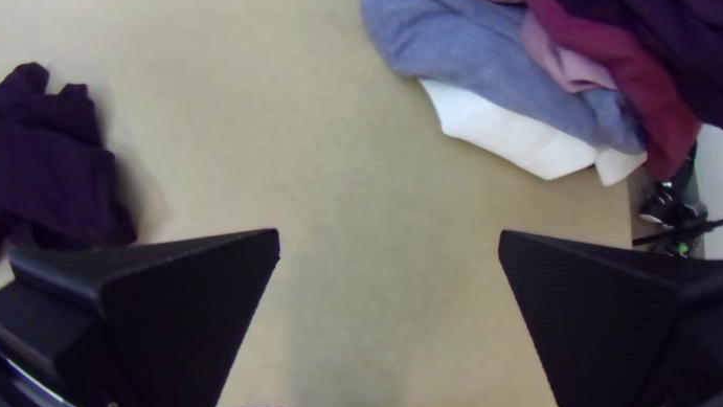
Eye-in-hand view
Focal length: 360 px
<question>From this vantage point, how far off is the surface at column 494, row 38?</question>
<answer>20.8 centimetres</answer>
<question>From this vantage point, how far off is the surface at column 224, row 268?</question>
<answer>7.9 centimetres</answer>
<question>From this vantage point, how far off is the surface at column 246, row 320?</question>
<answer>9.1 centimetres</answer>
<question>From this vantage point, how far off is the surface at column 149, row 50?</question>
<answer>27.3 centimetres</answer>
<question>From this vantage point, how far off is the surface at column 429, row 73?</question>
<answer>24.5 centimetres</answer>
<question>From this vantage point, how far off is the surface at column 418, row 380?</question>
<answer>23.9 centimetres</answer>
